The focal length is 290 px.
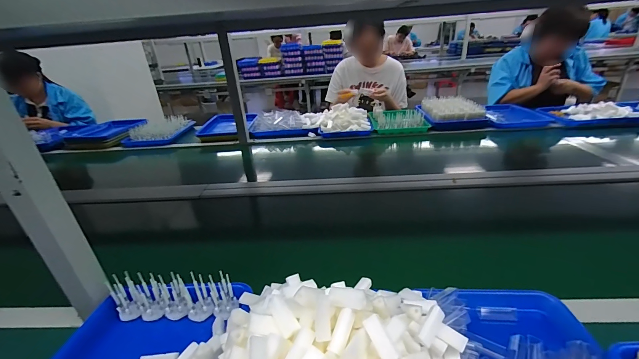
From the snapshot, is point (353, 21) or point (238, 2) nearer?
point (238, 2)

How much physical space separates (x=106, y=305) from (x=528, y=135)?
2036 millimetres

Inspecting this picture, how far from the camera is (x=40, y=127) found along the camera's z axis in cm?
160.0

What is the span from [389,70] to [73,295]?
69.66 inches

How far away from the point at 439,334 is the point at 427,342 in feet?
0.072

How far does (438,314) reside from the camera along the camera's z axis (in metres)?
0.357

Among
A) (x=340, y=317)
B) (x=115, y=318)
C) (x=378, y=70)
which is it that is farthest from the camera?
(x=378, y=70)

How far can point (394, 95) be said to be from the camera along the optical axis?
6.034 ft

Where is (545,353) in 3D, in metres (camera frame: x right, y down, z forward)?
(0.306, 0.236, 0.398)

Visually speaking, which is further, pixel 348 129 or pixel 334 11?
pixel 334 11

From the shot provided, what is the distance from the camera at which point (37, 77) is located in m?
1.740

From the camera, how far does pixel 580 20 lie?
153.3 cm

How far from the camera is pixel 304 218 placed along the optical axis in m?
1.598

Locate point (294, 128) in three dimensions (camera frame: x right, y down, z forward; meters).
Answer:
(-0.118, -0.240, 1.389)

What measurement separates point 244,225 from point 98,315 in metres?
1.415

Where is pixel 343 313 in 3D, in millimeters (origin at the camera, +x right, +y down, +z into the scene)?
(26, 147, 325)

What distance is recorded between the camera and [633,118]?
1312 mm

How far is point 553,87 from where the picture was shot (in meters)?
1.648

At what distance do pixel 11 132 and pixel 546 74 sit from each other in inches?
81.88

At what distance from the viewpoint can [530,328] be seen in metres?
0.447

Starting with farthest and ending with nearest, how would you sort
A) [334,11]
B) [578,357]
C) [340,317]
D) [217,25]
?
[334,11], [217,25], [578,357], [340,317]

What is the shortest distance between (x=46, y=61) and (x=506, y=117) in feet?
8.747

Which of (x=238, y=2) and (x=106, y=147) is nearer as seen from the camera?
(x=238, y=2)
